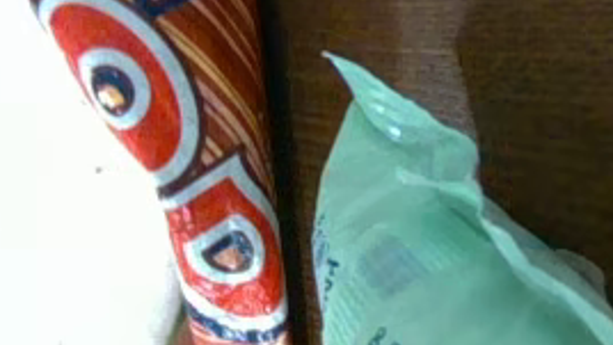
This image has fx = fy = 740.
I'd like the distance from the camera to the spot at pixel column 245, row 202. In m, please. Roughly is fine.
About 0.13 meters.

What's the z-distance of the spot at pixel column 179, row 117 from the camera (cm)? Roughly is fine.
Depth: 12 centimeters.

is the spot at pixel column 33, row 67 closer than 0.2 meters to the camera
Yes

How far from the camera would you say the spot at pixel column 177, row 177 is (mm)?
Estimated at 127 millimeters.

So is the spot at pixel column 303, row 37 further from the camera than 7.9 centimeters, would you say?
Yes

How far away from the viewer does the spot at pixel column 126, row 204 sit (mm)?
Approximately 167 millimeters.

